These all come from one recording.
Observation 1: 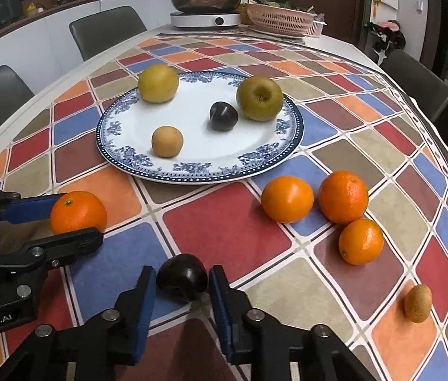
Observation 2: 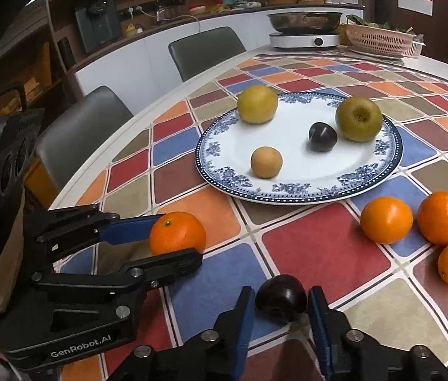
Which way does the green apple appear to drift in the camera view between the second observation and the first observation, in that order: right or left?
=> Left
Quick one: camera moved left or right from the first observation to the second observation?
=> Left
